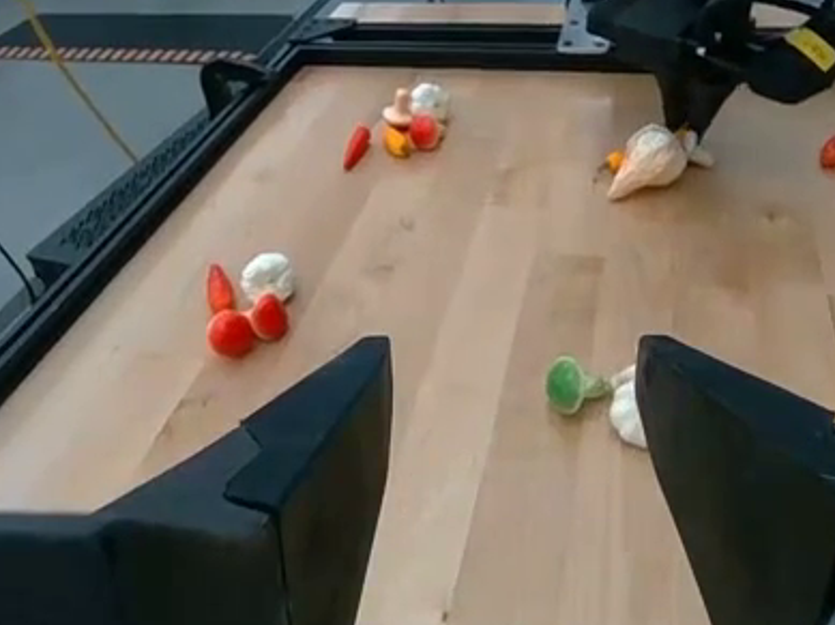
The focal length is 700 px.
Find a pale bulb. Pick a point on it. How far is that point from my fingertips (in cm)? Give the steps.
Where the fingertips would meet: pixel (516, 380), depth ≈ 11.0 cm
Pale bulb: pixel (651, 162), depth ≈ 51.7 cm
Forward = object depth − fingertip depth = 51.7 − 11.0 = 40.7 cm
Right of the fingertips ≈ 13.8 cm
Down from the fingertips ≈ -9.1 cm
Total distance = √(forward² + right² + down²) = √(40.7² + 13.8² + (-9.1)²) = 43.9 cm
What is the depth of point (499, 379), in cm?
40.8
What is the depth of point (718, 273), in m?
0.460
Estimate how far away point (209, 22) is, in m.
3.504
